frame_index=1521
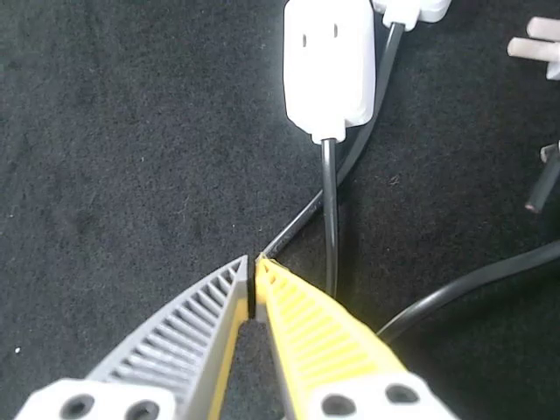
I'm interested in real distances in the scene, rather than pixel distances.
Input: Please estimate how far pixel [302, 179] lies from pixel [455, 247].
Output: 0.060 m
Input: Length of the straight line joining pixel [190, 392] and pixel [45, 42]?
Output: 0.213 m
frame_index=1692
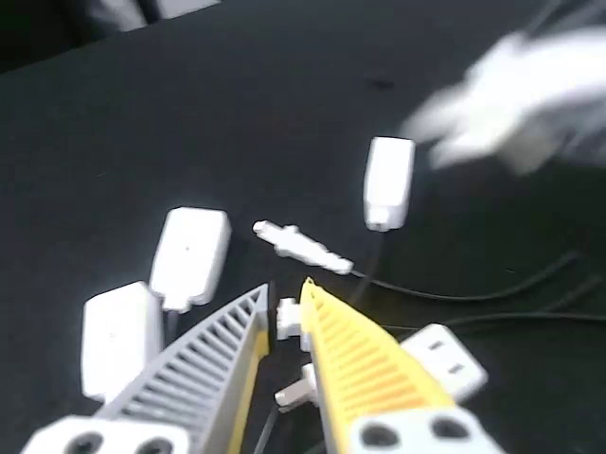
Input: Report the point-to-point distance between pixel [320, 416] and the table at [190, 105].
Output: 0.249 m
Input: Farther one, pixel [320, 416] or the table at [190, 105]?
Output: The table at [190, 105]
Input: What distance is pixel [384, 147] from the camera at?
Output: 0.262 m
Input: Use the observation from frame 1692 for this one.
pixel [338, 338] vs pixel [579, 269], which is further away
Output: Pixel [579, 269]
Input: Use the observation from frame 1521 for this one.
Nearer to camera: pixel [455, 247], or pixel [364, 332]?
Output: Pixel [364, 332]
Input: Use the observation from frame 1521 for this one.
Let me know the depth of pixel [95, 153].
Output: 0.190 m
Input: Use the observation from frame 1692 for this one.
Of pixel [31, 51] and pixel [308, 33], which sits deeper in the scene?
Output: Pixel [31, 51]
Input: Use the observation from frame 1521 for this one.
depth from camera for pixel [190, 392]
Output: 0.077 m
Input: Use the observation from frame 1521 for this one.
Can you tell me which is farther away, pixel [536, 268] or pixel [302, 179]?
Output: Pixel [302, 179]
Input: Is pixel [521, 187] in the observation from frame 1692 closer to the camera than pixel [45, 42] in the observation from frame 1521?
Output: No
